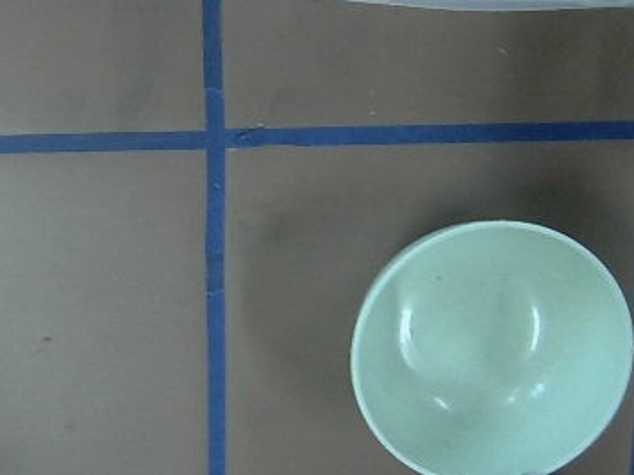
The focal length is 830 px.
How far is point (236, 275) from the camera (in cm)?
45.0
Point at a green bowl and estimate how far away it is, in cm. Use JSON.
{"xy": [492, 347], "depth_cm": 45.0}
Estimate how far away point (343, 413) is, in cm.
46.4
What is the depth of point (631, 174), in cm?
43.6
